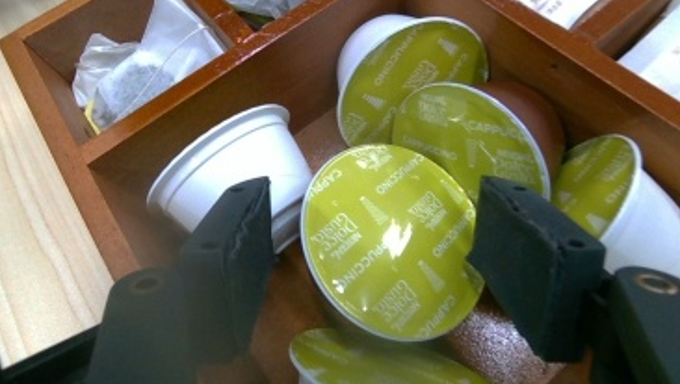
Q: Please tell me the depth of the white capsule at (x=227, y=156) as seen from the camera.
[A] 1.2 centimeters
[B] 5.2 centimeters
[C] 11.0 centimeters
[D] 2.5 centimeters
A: [C] 11.0 centimeters
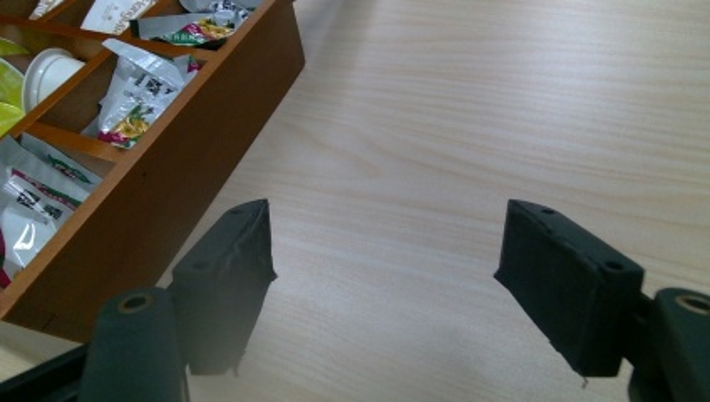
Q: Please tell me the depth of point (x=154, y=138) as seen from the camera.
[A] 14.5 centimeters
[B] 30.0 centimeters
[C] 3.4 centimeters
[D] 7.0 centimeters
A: [A] 14.5 centimeters
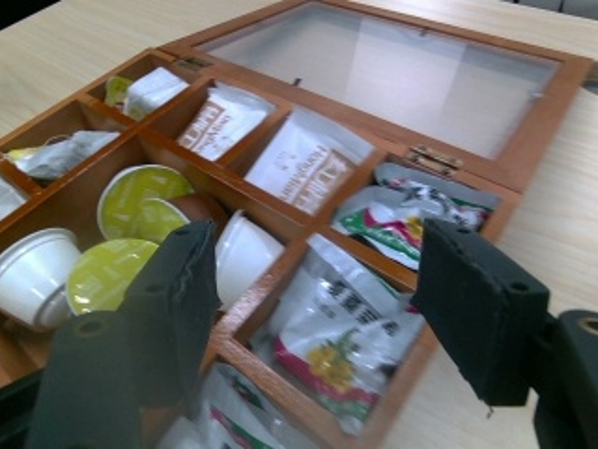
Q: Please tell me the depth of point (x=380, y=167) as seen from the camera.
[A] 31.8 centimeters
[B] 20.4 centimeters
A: [B] 20.4 centimeters
